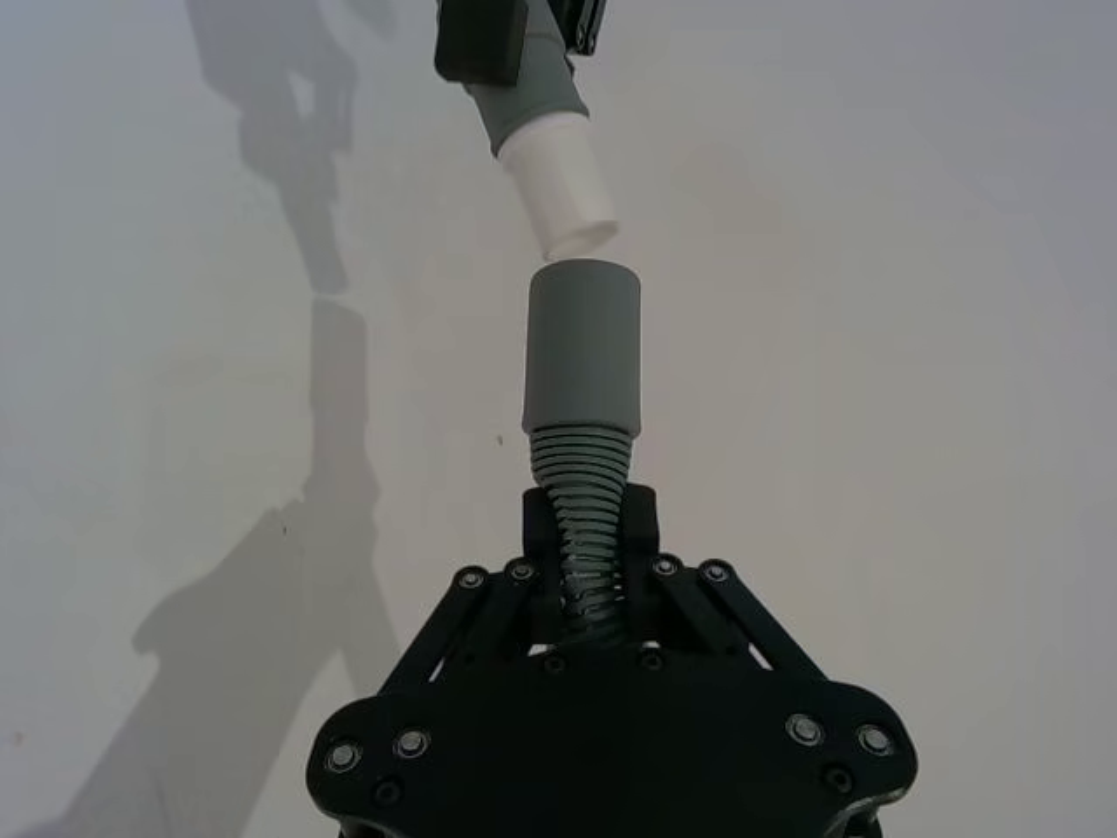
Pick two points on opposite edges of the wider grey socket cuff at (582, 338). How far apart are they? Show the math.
Physical size ≈ 4.0 cm
Opposite edges: (582, 261), (582, 423)
Size in pixels = 423 - 261 = 162 px
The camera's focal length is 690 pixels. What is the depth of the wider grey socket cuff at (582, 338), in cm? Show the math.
Distance = focal length * physical size / size in pixels = 690 * 4.0 / 162 = 17.0 cm
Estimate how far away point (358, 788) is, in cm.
10.1
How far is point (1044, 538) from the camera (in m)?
0.423
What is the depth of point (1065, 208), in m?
0.441
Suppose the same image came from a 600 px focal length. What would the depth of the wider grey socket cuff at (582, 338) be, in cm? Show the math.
Distance = focal length * physical size / size in pixels = 600 * 4.0 / 162 = 14.8 cm
